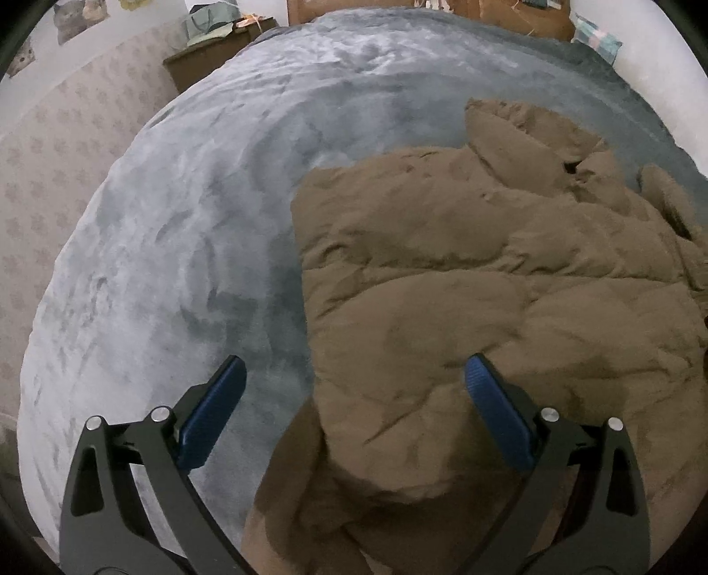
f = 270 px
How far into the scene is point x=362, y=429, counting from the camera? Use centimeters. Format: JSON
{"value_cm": 11.1}
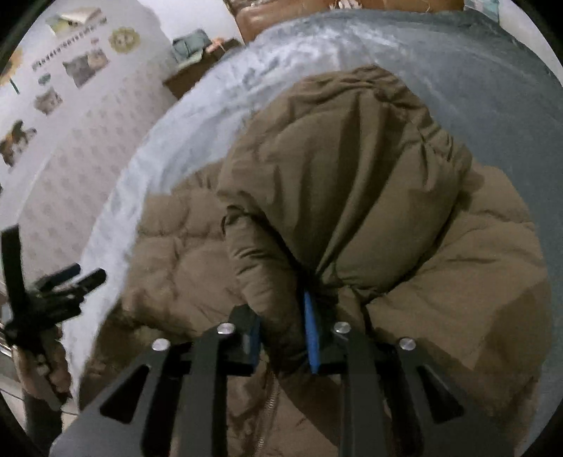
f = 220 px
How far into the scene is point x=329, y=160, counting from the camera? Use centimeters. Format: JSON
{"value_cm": 11.7}
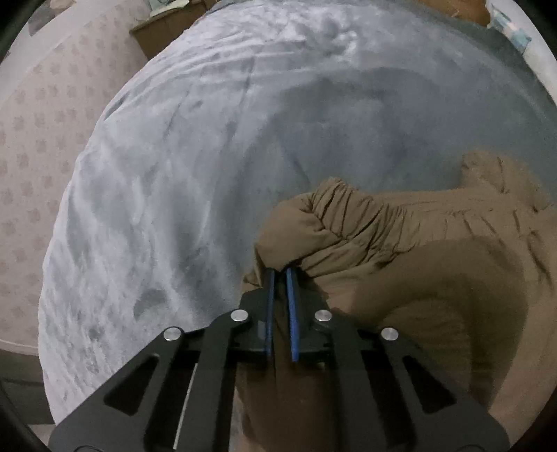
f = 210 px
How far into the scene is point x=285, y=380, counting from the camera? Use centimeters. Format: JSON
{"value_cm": 8.7}
